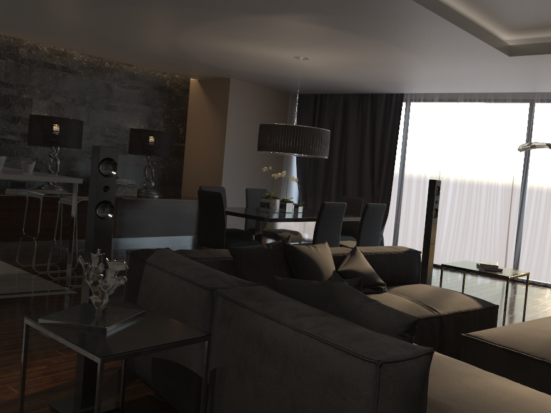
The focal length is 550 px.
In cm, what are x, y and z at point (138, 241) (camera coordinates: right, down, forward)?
(-183, 46, 784)

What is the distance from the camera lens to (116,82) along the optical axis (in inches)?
318

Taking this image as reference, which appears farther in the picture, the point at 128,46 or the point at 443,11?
the point at 128,46

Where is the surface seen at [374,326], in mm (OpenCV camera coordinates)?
(383, 467, 2127)

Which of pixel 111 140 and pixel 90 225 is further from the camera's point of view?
pixel 111 140

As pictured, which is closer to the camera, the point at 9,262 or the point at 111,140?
the point at 9,262

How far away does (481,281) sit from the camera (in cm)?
704

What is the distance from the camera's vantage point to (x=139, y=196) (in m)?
8.03

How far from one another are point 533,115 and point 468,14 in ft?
10.3

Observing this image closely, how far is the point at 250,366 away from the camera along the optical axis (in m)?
2.19

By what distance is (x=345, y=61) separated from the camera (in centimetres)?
608

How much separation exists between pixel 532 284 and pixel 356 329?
6.04 metres

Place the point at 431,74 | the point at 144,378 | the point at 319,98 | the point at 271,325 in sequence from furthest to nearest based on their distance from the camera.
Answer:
the point at 319,98, the point at 431,74, the point at 144,378, the point at 271,325

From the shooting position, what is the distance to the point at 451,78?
6358 mm

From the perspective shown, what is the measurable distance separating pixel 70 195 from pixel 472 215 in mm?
5139

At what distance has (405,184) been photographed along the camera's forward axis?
829 centimetres

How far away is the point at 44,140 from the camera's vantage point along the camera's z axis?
6.99 metres

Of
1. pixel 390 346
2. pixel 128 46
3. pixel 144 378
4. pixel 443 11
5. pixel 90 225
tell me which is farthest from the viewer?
pixel 128 46

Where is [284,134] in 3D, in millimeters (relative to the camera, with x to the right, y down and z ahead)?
(100, -757, 5873)

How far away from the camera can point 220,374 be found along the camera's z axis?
7.79 ft

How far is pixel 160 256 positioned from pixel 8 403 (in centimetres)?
98

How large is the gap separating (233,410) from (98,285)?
0.74m

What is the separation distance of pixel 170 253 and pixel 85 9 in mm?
2971
